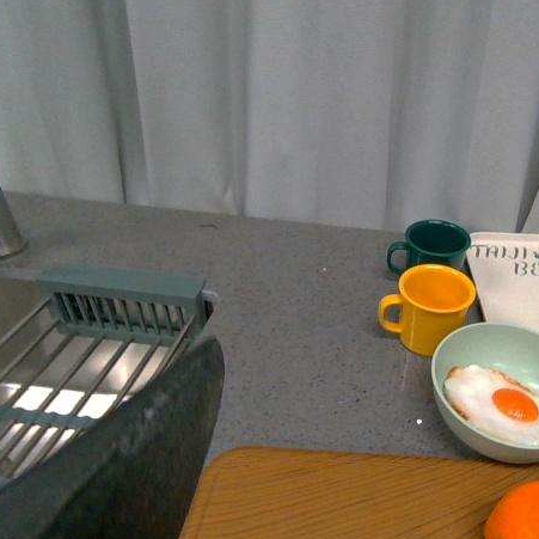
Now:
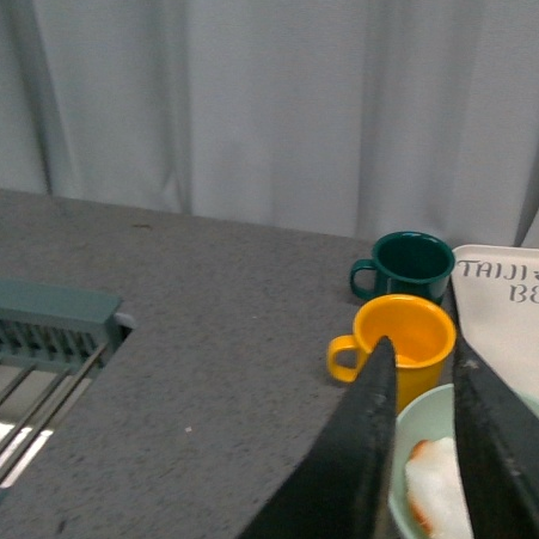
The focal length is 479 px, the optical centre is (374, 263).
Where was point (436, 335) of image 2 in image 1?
[461, 291]
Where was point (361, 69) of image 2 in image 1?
[390, 93]
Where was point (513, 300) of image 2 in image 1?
[517, 274]
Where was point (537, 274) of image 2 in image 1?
[535, 254]
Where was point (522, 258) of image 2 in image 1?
[523, 242]
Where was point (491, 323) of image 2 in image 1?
[500, 290]
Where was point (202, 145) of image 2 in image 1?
[258, 157]
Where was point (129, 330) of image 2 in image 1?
[214, 304]
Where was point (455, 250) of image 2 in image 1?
[470, 234]
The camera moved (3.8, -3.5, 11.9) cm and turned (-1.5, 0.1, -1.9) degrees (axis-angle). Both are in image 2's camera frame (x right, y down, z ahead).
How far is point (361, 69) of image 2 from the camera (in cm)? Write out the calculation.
Match in image 1: (390, 93)
Lens distortion: small
With the camera's turn undone = (390, 93) rotated by (1.5, -0.1, 1.9) degrees = (395, 79)
Shift in x = 395 - 361 = 34 px
Pixels from centre = 395 - 374 = 21 px
Depth = (focal length × move right - pixels from centre × move ahead) / shift = (479 × 3.8 - 21 × 11.9) / 34 = (1820.2 - 249.9) / 34 = 1570.3 / 34 = 46.2 cm
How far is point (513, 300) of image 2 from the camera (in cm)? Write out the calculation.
Match in image 1: (517, 274)
Lens distortion: small
With the camera's turn undone = (517, 274) rotated by (1.5, -0.1, 1.9) degrees = (516, 266)
Shift in y = 266 - 300 = -34 px
Pixels from centre = 266 - 263 = 3 px
Depth = (focal length × move down - pixels from centre × move ahead) / shift = (479 × (-3.5) - 3 × 11.9) / (-34) = (-1676.5 - 35.7) / (-34) = -1712.2 / (-34) = 50.4 cm
